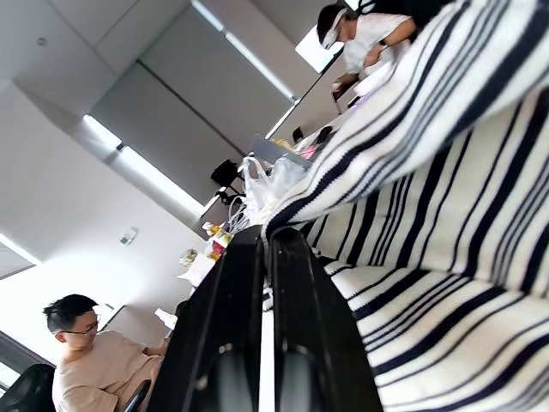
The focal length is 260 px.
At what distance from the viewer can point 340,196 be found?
0.09 meters

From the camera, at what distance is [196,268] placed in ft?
2.68

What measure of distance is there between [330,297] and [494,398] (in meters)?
0.10

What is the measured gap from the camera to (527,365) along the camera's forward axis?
0.10 metres

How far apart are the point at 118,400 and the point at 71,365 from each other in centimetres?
25.7

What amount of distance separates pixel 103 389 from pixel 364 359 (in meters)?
1.50

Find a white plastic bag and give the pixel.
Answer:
(257, 177)

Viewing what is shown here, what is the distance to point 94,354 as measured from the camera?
1206mm

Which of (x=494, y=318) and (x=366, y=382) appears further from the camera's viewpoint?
(x=494, y=318)

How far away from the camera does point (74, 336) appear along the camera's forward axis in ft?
3.60

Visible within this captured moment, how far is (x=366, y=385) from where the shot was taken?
4.6 centimetres

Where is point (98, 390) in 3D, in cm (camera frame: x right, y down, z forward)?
(-75.8, 73.3, 110.7)

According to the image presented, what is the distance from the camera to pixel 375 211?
0.11 meters

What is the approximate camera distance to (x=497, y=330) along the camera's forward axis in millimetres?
107

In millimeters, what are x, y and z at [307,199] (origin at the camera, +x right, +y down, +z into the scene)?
(11, -7, 86)

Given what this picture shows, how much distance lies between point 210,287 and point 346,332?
0.109ft
